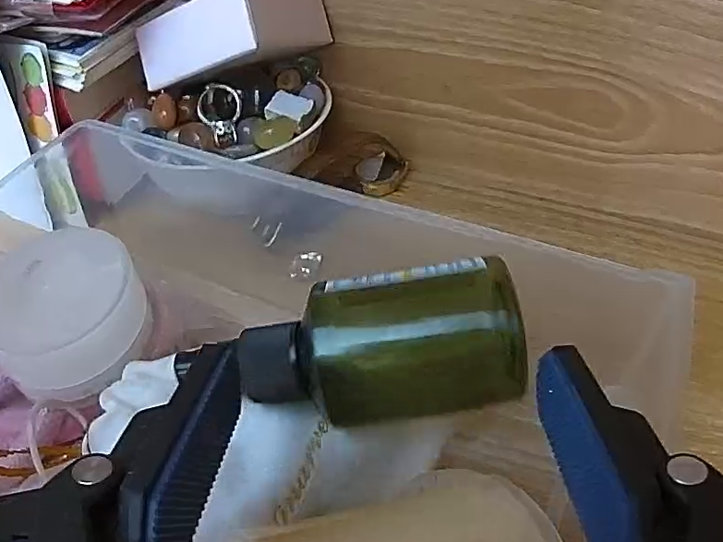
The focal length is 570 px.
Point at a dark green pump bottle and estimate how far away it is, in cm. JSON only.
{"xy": [412, 342], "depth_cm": 13.9}
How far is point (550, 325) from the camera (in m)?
0.187
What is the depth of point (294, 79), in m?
0.279
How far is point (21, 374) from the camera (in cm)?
15.7
